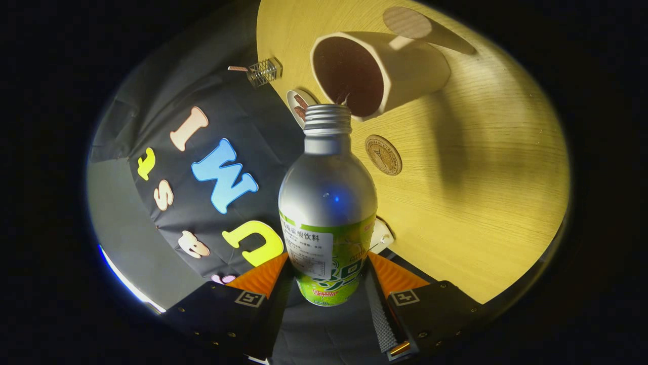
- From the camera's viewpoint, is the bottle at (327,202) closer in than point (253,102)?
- Yes.
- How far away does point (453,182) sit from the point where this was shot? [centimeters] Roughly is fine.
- 23 centimeters, roughly.
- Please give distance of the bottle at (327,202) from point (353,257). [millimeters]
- Best guess: 50 millimeters.
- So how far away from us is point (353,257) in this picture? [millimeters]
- 100 millimeters from the camera.
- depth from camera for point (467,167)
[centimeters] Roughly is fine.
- The camera is 19 centimeters from point (467,167).
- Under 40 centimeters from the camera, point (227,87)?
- No.
